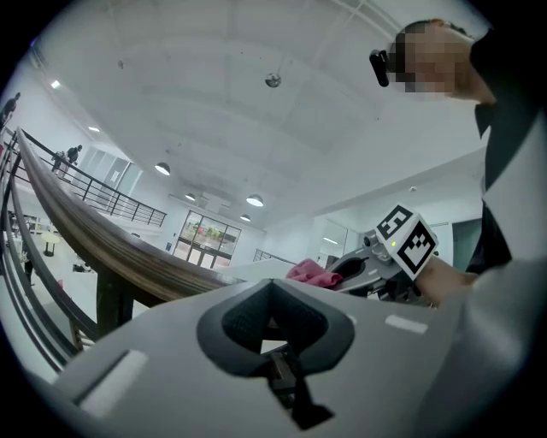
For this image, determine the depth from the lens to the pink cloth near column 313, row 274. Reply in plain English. From where the picture was taken, the pink cloth near column 313, row 274 is about 18.0 cm away.
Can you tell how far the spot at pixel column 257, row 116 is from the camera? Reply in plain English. From where the picture was taken, the spot at pixel column 257, row 116 is about 219.9 cm away.
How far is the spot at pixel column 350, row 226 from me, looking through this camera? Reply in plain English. The spot at pixel column 350, row 226 sits 309.4 cm from the camera.
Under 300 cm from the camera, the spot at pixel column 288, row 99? yes
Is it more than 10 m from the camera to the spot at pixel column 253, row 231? no
